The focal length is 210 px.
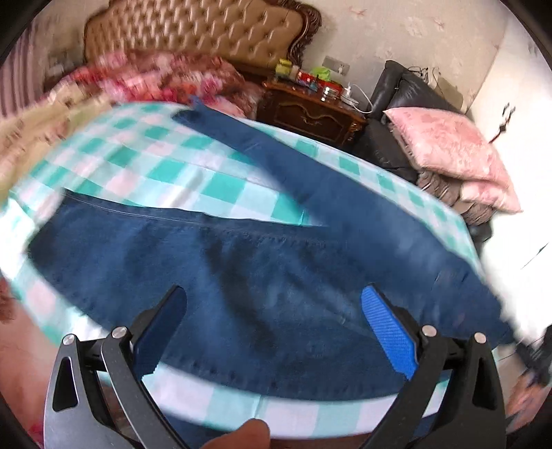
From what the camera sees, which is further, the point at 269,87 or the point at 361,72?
the point at 361,72

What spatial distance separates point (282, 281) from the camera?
0.244 meters

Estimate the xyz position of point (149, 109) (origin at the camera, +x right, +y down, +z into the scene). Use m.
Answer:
(-0.349, -0.325, 0.448)

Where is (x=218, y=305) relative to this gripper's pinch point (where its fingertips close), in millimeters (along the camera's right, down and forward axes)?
(-59, 46, 76)

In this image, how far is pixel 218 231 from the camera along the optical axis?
262 mm

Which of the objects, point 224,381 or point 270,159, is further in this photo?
point 270,159

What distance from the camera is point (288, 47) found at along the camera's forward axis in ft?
3.181

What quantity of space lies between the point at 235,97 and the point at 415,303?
1088mm

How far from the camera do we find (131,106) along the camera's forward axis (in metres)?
0.442

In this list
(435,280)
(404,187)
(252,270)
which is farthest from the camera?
(404,187)

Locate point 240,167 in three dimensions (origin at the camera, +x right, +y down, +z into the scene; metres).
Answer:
(-0.064, -0.109, 0.375)

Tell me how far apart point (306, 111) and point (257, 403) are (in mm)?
1125

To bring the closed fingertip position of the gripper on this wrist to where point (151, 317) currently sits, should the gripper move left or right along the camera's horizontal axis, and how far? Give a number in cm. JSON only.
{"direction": "left", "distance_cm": 5.2}

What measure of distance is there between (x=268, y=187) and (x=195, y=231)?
152 millimetres

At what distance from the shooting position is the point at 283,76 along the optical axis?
101.5cm

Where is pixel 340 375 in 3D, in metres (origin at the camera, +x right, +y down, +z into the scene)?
(0.072, 0.164, 0.186)

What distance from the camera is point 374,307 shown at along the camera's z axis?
94 millimetres

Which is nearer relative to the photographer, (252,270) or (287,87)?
(252,270)

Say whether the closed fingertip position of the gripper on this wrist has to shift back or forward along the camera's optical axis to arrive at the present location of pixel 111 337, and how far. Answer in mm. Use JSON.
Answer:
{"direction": "back", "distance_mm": 75}

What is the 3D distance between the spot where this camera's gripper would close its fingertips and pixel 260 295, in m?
0.105

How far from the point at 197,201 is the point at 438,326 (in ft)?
1.446

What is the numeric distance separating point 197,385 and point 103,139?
0.496 m

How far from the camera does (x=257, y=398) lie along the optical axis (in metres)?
0.159

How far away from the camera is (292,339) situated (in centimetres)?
20.3

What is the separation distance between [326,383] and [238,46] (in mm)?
1573

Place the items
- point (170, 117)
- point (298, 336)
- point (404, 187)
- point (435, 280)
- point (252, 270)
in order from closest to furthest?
point (298, 336), point (252, 270), point (435, 280), point (170, 117), point (404, 187)

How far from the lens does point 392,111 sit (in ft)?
2.870
